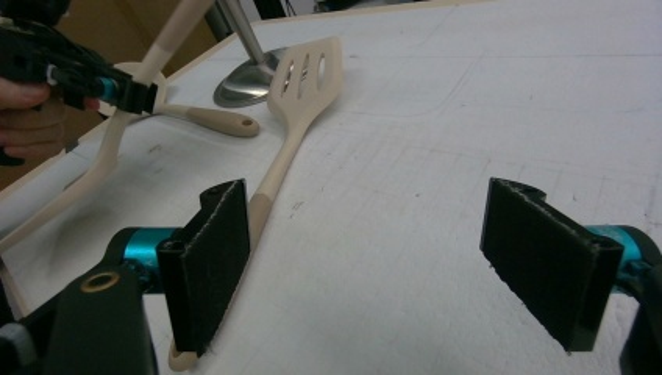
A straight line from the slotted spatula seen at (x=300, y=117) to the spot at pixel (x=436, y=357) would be 22 cm long.
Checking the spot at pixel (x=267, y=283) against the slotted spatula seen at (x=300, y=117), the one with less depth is the spot at pixel (x=267, y=283).
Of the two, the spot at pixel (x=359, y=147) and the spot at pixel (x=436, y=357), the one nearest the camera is the spot at pixel (x=436, y=357).
